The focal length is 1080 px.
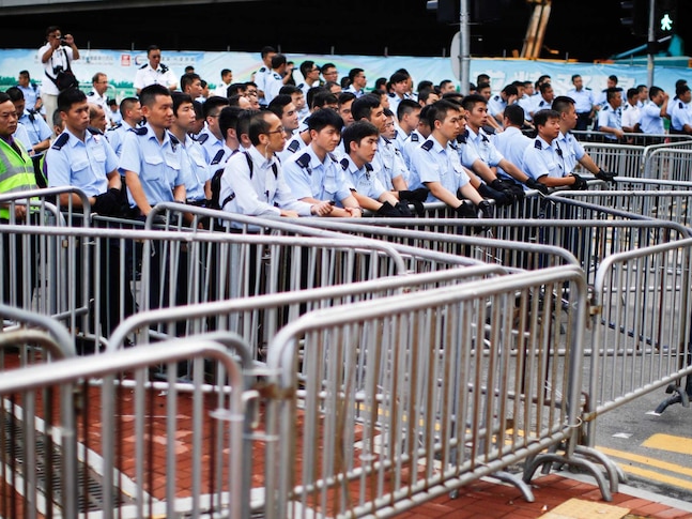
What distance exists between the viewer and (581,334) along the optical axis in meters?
5.37

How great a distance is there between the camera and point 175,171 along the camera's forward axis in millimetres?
8868

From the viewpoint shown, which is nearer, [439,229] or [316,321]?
[316,321]

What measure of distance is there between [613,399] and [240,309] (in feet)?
10.0

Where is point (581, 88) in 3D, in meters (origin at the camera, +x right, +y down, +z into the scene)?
(5.12, -3.72, 23.51)

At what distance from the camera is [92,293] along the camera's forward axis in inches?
307

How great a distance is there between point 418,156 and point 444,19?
177 inches

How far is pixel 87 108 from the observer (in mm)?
8712

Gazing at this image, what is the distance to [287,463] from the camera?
360 centimetres

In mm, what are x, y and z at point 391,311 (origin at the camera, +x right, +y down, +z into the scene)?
(169, 192, 3971)

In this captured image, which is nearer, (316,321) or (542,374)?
(316,321)

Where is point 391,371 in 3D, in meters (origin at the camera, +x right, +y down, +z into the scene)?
(0.18, 0.43, 4.12)

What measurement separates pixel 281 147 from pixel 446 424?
12.6 ft

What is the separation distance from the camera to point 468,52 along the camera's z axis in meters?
13.5

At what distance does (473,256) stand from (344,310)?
3347 mm

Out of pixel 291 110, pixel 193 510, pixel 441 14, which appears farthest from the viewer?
pixel 441 14

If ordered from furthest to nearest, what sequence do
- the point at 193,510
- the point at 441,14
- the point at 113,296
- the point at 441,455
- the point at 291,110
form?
the point at 441,14
the point at 291,110
the point at 113,296
the point at 441,455
the point at 193,510

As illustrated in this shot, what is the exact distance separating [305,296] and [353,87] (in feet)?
46.1

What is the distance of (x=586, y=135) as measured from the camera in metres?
21.6

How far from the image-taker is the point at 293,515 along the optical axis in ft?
12.6

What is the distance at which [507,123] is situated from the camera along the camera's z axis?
12.4m

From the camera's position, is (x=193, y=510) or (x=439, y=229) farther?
(x=439, y=229)

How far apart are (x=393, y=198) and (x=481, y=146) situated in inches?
123
